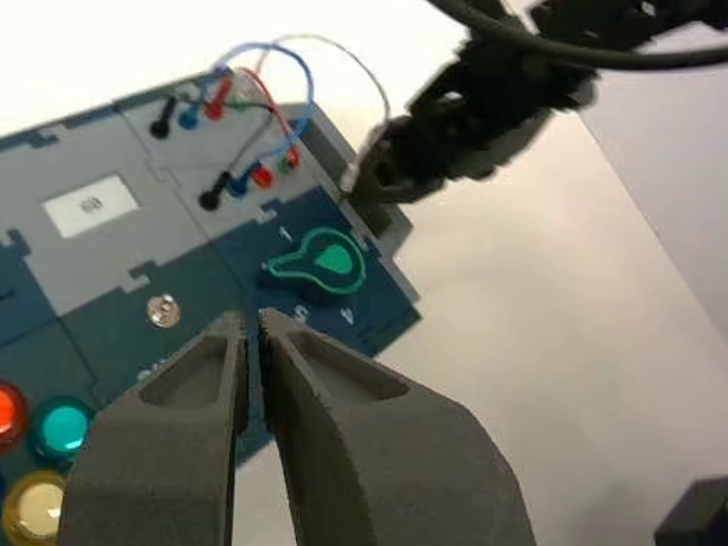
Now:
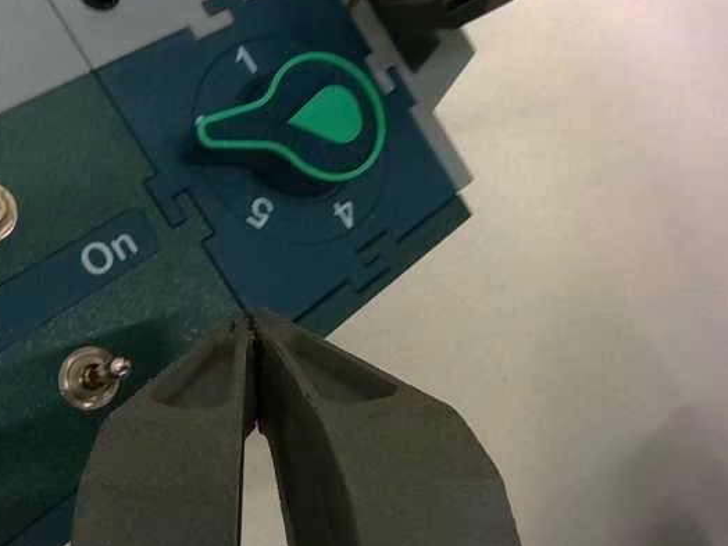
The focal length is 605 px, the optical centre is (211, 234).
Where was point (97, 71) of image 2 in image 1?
[212, 241]
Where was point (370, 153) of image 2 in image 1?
[358, 279]
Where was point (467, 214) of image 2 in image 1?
[419, 317]
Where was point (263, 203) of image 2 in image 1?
[302, 309]
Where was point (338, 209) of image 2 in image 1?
[343, 312]
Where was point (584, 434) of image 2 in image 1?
[541, 495]
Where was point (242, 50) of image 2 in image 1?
[282, 229]
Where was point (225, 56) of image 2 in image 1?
[275, 232]
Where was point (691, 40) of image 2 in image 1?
[575, 216]
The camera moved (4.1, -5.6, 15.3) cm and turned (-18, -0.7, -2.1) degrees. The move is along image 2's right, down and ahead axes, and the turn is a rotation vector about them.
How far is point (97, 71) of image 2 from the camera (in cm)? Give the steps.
Match in image 1: (212, 241)
Lens distortion: small
Without the rotation = (212, 241) rotated by (18, 0.7, 2.1) degrees = (223, 45)
Shift in x = 223 - 97 = 126 px
Pixels from centre = 223 - 211 = 12 px
Depth = (focal length * move right - pixels from centre * move ahead) / shift = (605 * 4.1 - 12 * 15.3) / 126 = (2480.5 - 183.6) / 126 = 2296.9 / 126 = 18.2 cm
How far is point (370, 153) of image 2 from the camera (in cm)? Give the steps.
Match in image 1: (358, 279)
Lens distortion: small
Without the rotation = (358, 279) rotated by (18, 0.7, 2.1) degrees = (371, 92)
Shift in y = 92 - 153 = -61 px
Pixels from centre = 92 - 234 = -142 px
Depth = (focal length * move down - pixels from centre * move ahead) / shift = (605 * (-5.6) - (-142) * 15.3) / (-61) = (-3388 - (-2172.6)) / (-61) = -1215.4 / (-61) = 19.9 cm
